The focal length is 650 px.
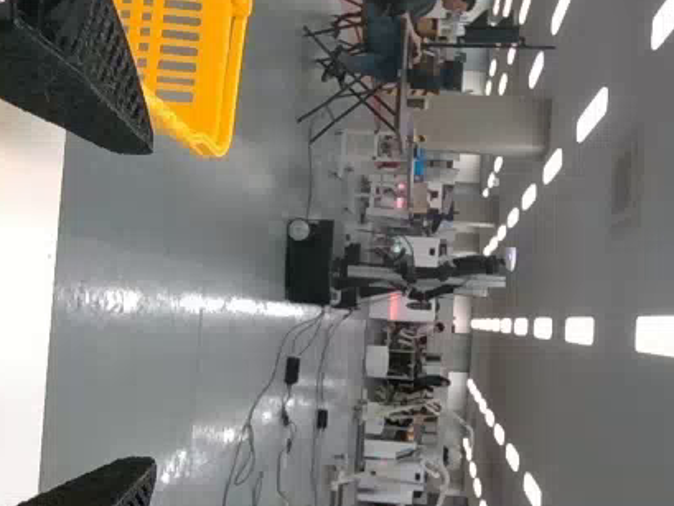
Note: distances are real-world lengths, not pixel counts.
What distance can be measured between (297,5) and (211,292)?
2338 mm

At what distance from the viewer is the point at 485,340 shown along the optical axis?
378.20 inches

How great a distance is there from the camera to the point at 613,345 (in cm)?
543.4

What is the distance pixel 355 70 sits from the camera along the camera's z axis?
16.071ft

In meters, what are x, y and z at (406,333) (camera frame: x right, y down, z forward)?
(0.990, 1.157, 9.162)

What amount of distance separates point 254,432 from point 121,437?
69.32 inches

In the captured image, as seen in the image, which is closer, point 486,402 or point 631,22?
point 631,22

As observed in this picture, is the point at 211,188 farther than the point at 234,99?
Yes

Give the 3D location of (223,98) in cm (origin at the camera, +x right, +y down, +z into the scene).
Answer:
(-8.6, -11.8, 52.1)

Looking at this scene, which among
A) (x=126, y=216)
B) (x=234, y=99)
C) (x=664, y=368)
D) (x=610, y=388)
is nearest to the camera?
(x=234, y=99)

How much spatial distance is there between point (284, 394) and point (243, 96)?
2186 mm

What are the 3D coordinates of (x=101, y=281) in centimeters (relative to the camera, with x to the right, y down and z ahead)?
(-74.8, 9.4, 216.5)

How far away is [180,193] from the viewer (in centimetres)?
275.7

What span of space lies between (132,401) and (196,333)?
63.3 centimetres

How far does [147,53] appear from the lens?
528mm

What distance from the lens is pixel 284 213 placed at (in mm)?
4451

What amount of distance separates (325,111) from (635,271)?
9.443ft

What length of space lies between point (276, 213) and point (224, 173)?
39.72 inches

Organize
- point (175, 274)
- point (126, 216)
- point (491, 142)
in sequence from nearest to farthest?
point (126, 216), point (175, 274), point (491, 142)

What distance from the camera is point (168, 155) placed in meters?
2.637

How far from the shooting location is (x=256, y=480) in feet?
13.471

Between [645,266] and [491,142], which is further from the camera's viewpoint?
[491,142]

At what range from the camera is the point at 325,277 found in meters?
4.530
